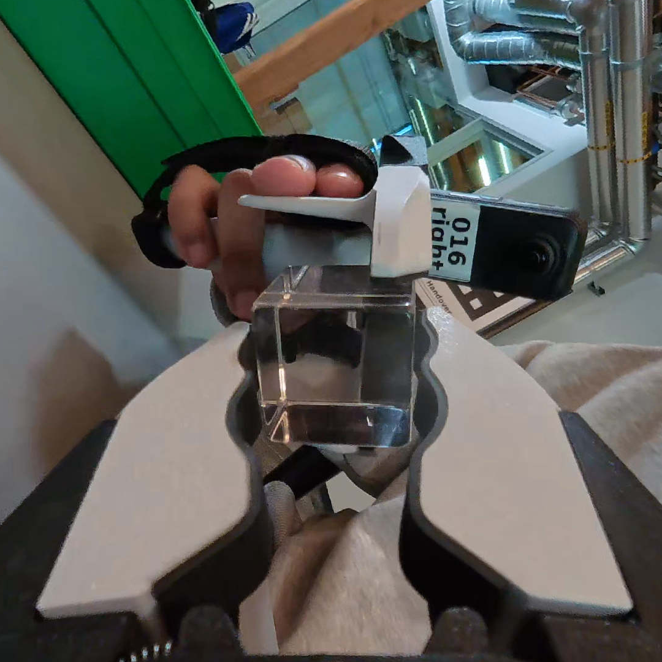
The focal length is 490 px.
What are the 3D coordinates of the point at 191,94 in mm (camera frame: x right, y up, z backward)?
(-92, 156, -340)

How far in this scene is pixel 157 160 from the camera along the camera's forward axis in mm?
360

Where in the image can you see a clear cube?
[332,376]

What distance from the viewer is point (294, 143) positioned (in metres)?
0.206

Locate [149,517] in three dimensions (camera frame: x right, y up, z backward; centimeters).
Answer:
(-2.7, -2.8, -7.2)

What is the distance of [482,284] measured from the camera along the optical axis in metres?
0.253

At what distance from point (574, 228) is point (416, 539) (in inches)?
7.90

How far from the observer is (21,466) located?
0.140 metres

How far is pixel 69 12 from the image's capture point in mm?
312

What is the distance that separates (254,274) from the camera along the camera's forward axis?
0.714 ft

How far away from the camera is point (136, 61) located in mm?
328

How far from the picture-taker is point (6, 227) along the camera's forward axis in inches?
7.81
